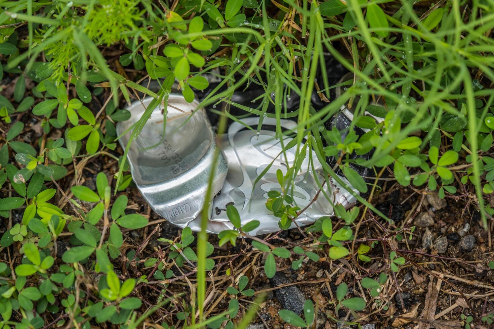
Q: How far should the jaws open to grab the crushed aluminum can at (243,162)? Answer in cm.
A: 5.6 cm
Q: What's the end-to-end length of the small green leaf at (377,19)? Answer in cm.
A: 1.5 cm
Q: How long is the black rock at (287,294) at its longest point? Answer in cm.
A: 2.2 cm
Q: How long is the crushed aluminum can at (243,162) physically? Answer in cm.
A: 12.1 cm
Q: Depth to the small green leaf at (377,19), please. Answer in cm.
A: 21.4 cm
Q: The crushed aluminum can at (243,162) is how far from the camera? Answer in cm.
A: 27.4 cm
